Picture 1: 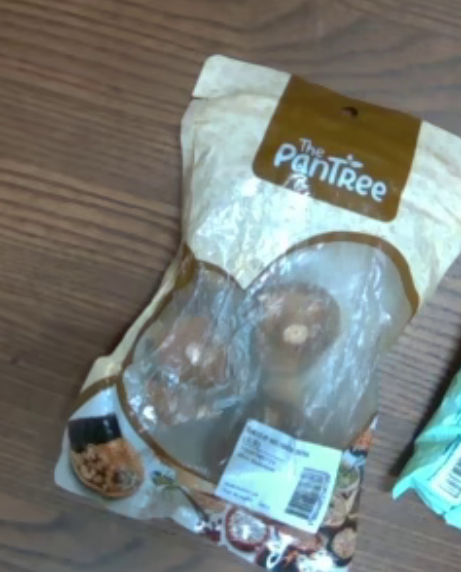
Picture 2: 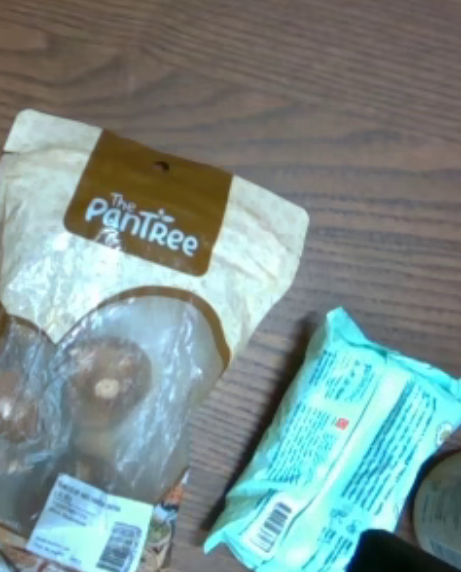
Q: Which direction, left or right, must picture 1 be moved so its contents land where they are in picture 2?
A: Left
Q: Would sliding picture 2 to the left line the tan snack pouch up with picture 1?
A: No
